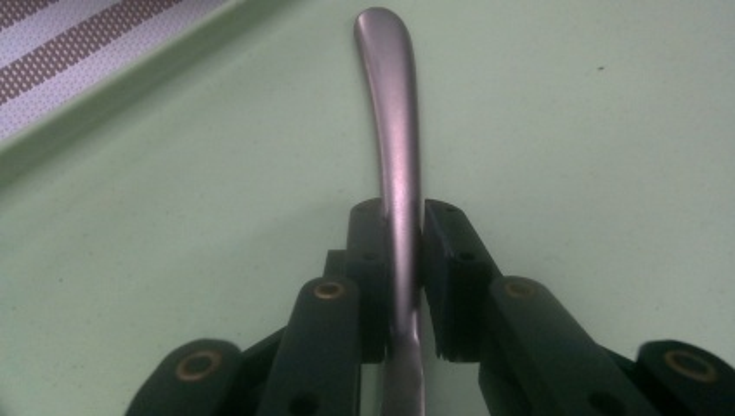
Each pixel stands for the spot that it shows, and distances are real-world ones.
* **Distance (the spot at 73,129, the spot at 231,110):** 1.7 inches
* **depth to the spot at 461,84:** 5.1 inches
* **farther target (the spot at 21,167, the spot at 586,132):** The spot at 586,132
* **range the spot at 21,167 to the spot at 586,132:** 6.9 inches
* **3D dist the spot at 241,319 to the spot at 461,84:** 4.0 inches
